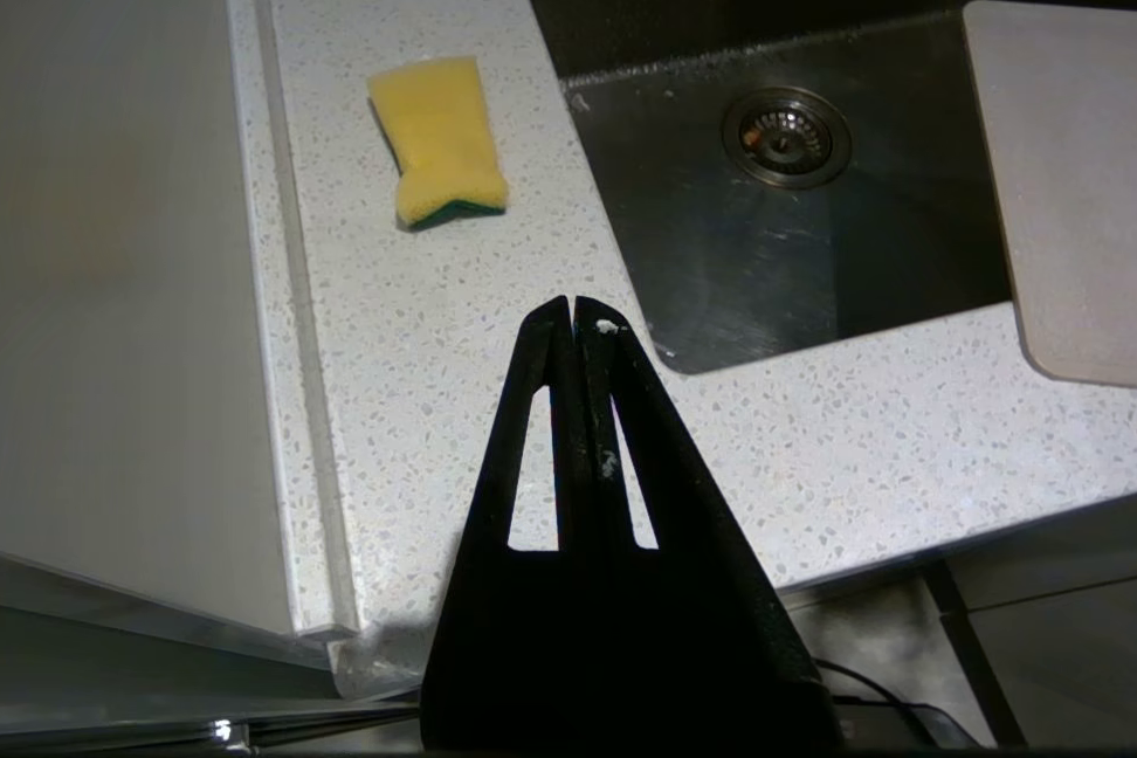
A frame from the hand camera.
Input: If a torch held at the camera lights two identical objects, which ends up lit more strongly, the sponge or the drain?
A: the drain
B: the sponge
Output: B
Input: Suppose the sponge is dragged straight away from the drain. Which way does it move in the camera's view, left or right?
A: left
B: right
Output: A
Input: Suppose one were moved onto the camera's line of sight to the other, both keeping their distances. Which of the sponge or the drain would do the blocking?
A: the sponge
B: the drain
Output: A
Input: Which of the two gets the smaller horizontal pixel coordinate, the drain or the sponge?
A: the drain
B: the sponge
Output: B
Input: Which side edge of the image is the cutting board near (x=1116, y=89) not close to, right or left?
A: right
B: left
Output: B
